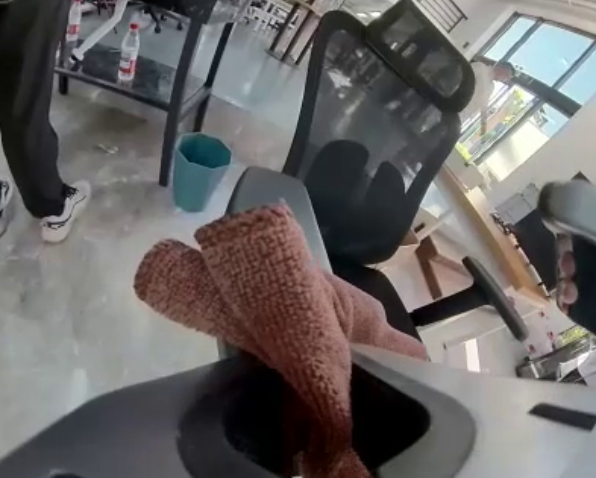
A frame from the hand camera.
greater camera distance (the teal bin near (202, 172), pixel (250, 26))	pixel (250, 26)
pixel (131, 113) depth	4ft
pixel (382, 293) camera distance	2ft
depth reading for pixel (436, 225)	6ft
